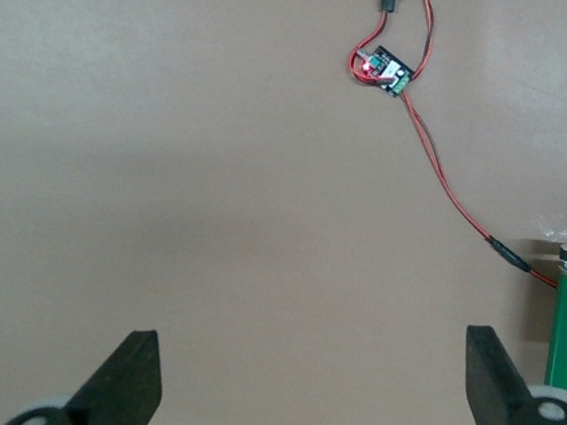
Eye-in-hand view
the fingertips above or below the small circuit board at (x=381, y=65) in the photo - Below
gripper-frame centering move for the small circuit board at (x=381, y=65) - Right: 45mm / up: 112mm
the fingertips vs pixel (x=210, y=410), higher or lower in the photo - Higher
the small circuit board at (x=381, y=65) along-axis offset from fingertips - 407mm
